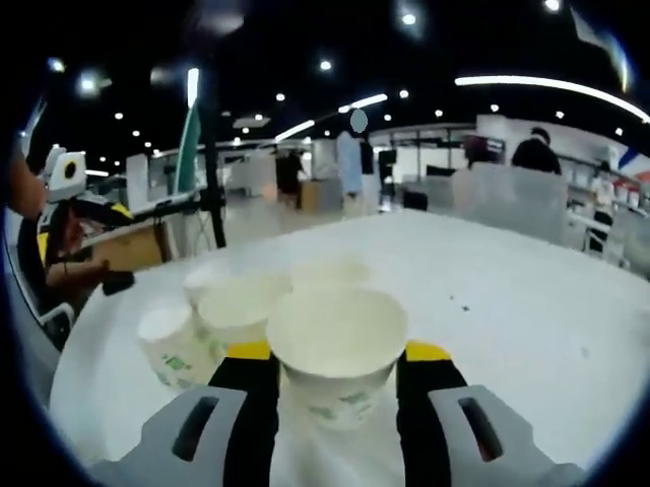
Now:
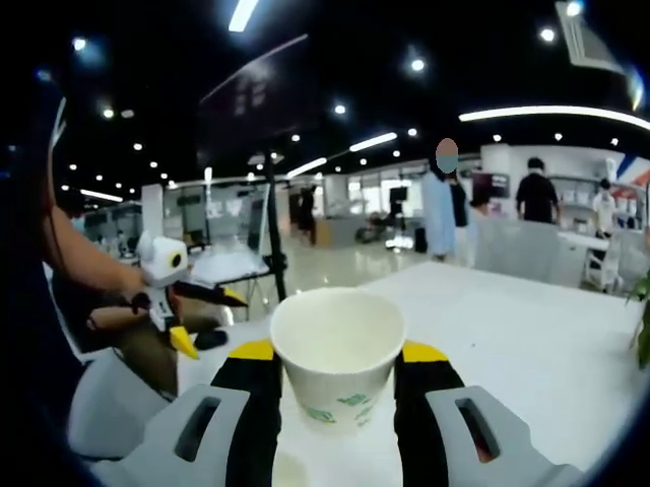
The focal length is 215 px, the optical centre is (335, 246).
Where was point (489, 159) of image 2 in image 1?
[485, 129]
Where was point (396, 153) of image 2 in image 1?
[387, 117]
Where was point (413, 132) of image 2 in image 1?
[405, 94]
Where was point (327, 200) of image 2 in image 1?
[315, 164]
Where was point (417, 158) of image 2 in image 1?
[410, 124]
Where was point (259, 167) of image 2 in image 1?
[245, 131]
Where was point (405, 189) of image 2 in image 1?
[395, 151]
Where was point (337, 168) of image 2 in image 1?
[326, 133]
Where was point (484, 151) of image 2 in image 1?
[481, 121]
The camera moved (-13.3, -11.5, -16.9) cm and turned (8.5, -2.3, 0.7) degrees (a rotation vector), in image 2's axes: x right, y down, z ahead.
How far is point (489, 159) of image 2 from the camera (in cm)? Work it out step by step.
In image 1: (485, 129)
Lens distortion: too large to triangulate
Depth: about 365.9 cm
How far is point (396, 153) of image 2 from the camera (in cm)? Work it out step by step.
In image 1: (387, 117)
Lens distortion: too large to triangulate
Depth: about 515.3 cm
